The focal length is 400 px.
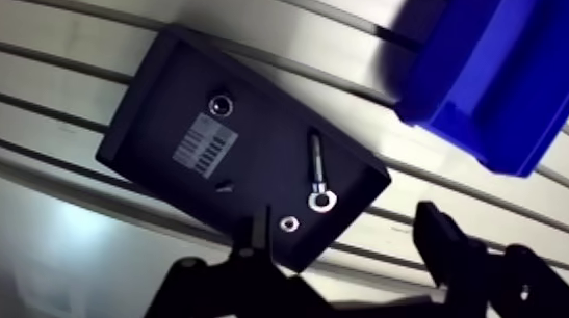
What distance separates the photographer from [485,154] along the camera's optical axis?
0.978 feet

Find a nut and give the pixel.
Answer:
(220, 105)

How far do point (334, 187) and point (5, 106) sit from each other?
12.42 inches

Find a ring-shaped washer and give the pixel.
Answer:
(322,197)

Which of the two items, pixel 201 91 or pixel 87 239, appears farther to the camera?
pixel 87 239

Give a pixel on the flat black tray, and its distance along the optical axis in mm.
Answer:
(157, 87), 299 mm

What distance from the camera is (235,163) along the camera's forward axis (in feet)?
1.085

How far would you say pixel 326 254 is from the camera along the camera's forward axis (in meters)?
0.388

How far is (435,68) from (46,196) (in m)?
0.358

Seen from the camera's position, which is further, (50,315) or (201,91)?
(50,315)

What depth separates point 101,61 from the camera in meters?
0.293

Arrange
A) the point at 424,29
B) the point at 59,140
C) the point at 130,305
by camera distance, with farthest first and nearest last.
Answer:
the point at 130,305 → the point at 59,140 → the point at 424,29

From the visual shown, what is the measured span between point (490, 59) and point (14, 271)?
1.809 ft

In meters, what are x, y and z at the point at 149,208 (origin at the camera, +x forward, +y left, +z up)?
(0.361, 0.128, -0.046)

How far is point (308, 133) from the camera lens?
31.9 centimetres

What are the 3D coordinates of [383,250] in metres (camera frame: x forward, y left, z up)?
(0.385, -0.099, -0.092)

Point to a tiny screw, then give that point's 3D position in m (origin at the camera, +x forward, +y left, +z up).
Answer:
(224, 185), at (0.336, 0.051, -0.022)

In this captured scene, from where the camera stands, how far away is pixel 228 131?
31.7 centimetres

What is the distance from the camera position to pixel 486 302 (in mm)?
96

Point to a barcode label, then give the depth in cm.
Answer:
[202,143], 32.2 cm

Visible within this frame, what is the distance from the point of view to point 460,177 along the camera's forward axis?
0.345 metres

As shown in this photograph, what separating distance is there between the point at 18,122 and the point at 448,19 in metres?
0.379
